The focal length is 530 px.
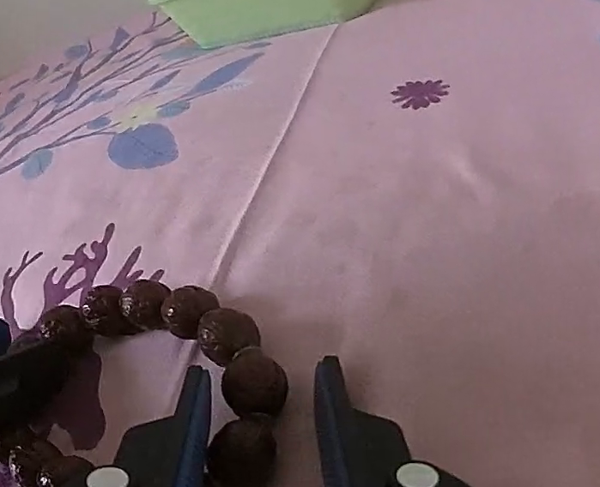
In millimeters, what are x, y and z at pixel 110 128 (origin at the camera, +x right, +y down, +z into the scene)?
(-118, -73, 310)

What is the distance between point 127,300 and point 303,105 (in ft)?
0.43

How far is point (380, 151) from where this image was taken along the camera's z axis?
0.19 metres

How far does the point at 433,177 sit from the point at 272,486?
11.0cm

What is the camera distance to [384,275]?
0.485ft

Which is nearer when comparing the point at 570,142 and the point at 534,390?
the point at 534,390

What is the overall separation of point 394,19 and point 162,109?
151 millimetres

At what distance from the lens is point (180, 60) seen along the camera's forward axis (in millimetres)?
369

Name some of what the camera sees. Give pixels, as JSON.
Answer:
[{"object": "bead bracelet", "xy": [222, 328]}]

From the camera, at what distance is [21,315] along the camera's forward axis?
0.19 m

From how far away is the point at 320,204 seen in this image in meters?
0.18

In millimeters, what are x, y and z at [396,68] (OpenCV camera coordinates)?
(48, -85, 244)

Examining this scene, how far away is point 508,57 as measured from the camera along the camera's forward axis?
22.1cm

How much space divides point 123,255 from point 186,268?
3.6cm

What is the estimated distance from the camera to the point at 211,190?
0.21 meters

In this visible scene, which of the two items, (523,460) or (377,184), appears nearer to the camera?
(523,460)

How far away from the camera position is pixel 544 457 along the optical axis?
9.6cm

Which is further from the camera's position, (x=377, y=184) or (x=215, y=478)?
(x=377, y=184)
